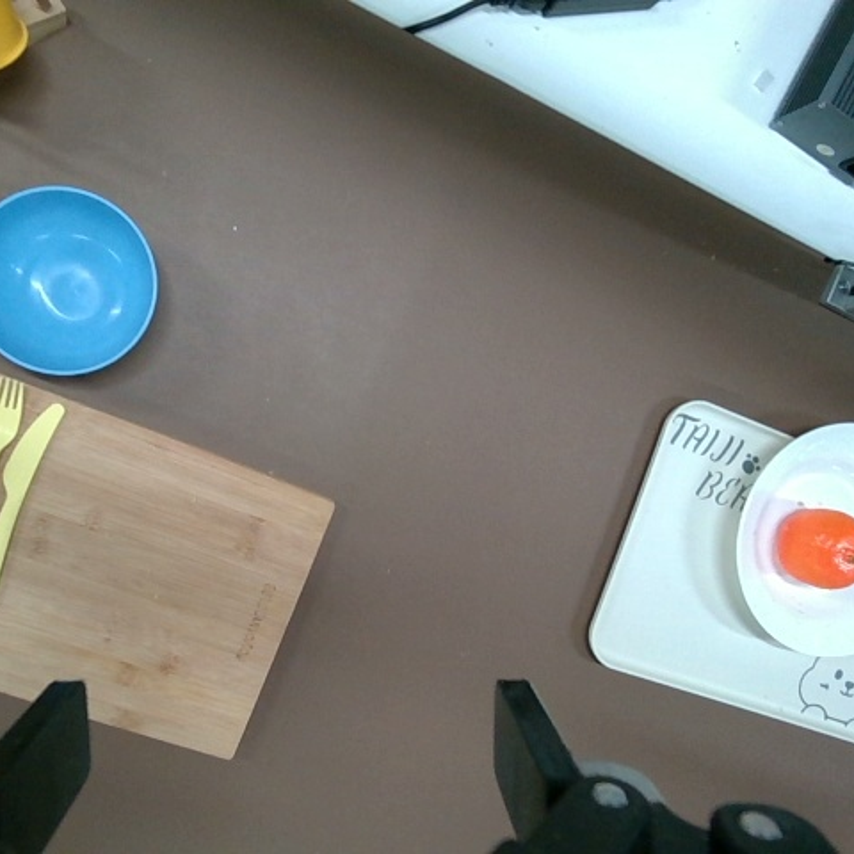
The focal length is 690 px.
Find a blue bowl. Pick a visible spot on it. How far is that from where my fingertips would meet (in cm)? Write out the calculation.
Where the fingertips would meet: pixel (293, 695), depth ≈ 16.4 cm
Blue bowl: pixel (59, 271), depth ≈ 53.6 cm
Forward = object depth − fingertip depth = 53.6 − 16.4 = 37.2 cm
Right of the fingertips ≈ -20.6 cm
Down from the fingertips ≈ -19.0 cm
Straight-line distance = √(forward² + right² + down²) = √(37.2² + (-20.6)² + (-19.0)²) = 46.6 cm
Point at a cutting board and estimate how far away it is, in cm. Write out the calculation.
Position in the image: (155, 573)
Edge pixels: (33, 696), (137, 425)
Span in the image = √((137 − 33)² + (696 − 425)²) = 290 px
Real span ≈ 23.5 cm
Depth = focal length × real span / span in the image = 690 × 23.5 / 290 = 55.9 cm
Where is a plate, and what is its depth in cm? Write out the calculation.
Position in the image: (842, 467)
Edge pixels: (818, 429), (818, 655)
Span in the image = 655 − 429 = 226 px
Real span ≈ 22.2 cm
Depth = focal length × real span / span in the image = 690 × 22.2 / 226 = 67.8 cm
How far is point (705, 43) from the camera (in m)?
0.644
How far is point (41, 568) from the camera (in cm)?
54.9
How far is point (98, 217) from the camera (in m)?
0.517
